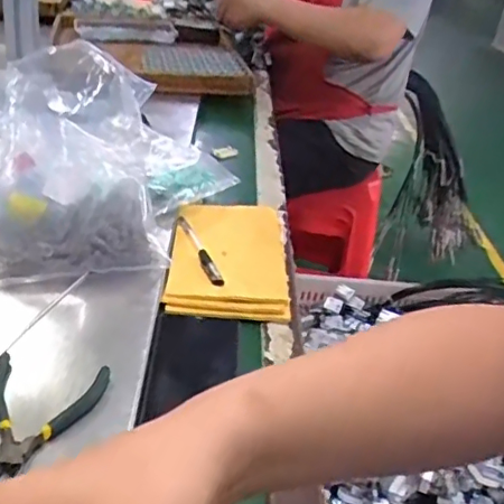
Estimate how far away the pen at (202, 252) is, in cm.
70.2
